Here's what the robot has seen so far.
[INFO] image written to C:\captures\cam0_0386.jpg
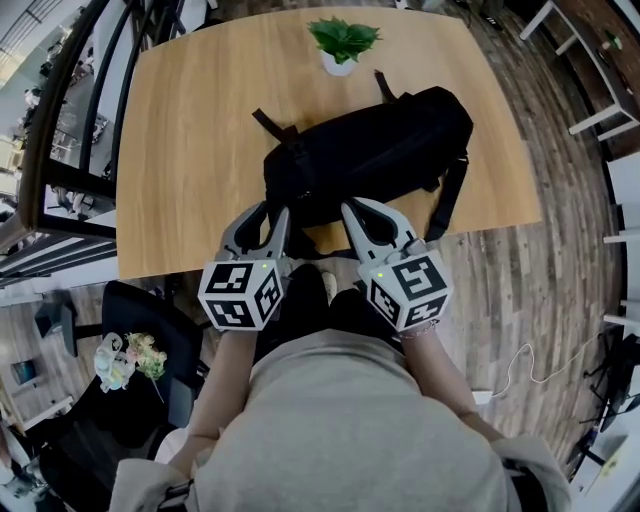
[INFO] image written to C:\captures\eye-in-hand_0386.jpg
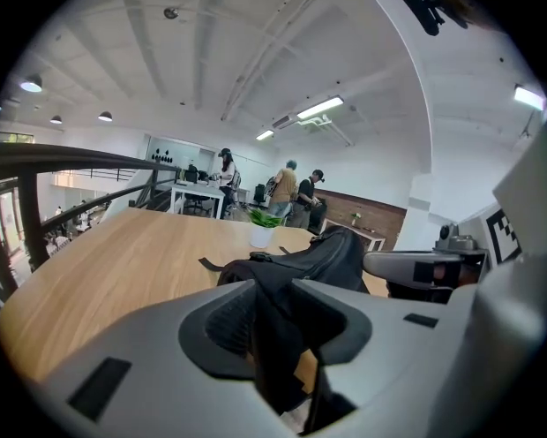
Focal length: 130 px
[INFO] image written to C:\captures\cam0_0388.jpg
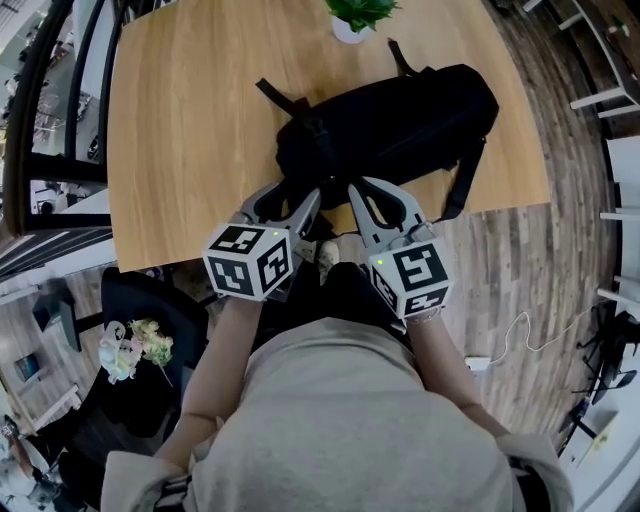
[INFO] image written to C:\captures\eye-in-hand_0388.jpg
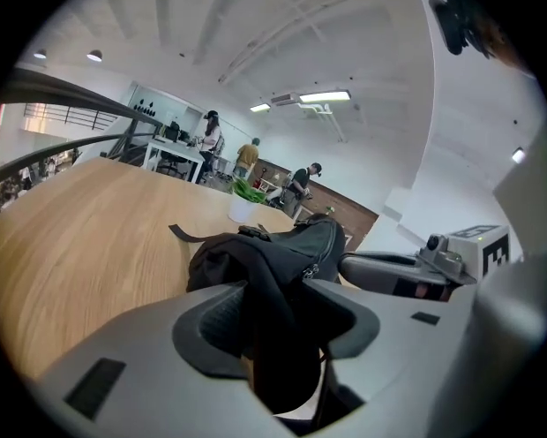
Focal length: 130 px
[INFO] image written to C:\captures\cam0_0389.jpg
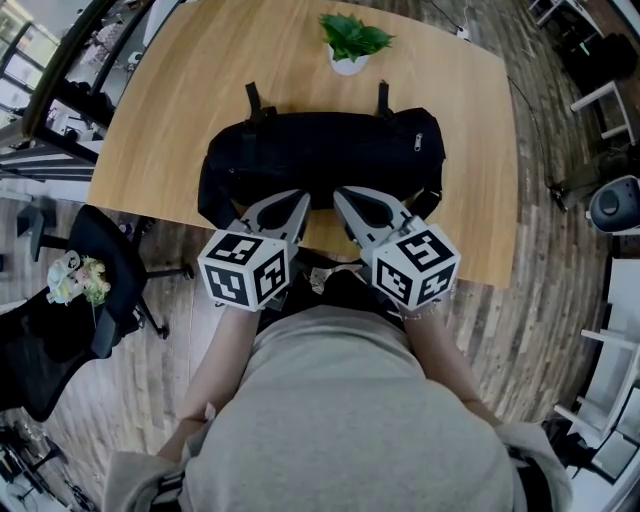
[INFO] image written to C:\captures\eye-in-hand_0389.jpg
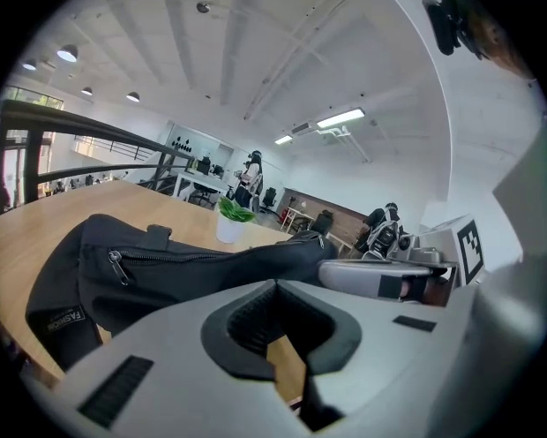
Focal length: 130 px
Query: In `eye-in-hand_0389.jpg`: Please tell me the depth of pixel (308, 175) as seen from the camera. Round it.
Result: 4.6 m
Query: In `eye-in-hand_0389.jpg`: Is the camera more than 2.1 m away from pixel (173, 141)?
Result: yes
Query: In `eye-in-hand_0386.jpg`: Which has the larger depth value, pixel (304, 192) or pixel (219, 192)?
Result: pixel (304, 192)
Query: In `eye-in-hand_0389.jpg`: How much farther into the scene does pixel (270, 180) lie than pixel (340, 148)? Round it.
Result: 2.3 m
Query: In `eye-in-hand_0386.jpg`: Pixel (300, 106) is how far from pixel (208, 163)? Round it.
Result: 4.5 m
